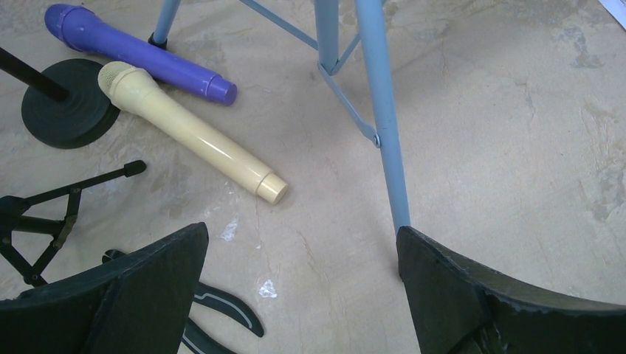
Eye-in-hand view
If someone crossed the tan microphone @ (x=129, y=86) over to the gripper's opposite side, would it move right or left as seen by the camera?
Right
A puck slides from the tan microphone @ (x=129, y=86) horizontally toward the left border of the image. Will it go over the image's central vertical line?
No
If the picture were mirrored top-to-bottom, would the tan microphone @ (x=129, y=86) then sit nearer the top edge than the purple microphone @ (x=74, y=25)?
Yes
